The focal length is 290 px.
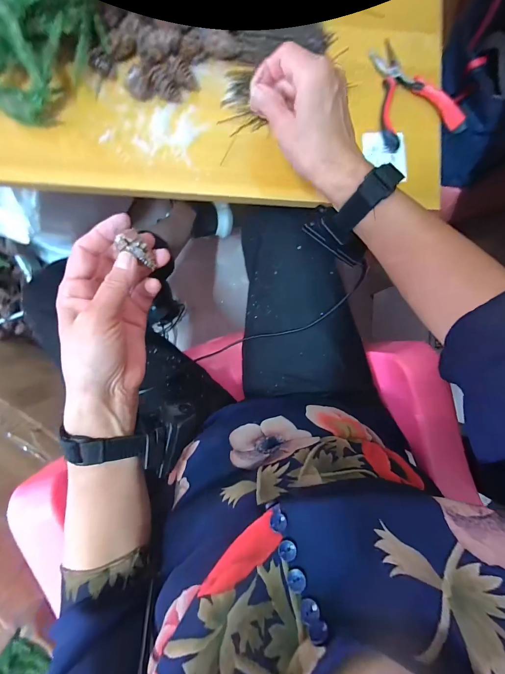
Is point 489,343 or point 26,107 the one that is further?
point 26,107

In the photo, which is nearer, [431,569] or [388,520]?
[431,569]

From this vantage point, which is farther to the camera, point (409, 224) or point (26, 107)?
point (26, 107)

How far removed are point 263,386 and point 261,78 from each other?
34.7 centimetres

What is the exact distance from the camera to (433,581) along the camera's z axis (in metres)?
0.158

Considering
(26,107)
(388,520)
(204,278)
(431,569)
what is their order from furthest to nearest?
1. (204,278)
2. (26,107)
3. (388,520)
4. (431,569)

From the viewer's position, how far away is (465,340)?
251 mm

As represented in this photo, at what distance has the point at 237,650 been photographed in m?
0.160

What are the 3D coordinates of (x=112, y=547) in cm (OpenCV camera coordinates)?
(-12.3, 18.4, 24.9)

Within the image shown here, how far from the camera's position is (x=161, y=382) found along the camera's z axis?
40.4cm

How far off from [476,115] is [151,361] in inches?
25.36

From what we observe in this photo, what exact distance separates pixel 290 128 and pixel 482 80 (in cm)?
42.7

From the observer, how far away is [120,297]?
0.216 m

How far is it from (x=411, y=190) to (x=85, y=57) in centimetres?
38.8

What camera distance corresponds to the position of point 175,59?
0.987 ft

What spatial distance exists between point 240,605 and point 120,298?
8.71 inches

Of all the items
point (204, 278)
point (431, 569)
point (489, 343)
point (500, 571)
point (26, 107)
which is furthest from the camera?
point (204, 278)

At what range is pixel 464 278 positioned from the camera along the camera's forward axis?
0.227m

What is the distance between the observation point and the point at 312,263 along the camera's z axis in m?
0.392

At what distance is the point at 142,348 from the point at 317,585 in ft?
0.697

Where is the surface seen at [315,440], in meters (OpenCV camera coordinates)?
(0.066, 0.108, 0.300)

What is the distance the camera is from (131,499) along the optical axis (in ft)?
0.837

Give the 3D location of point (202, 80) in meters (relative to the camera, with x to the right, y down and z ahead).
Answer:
(-0.057, -0.290, 0.323)
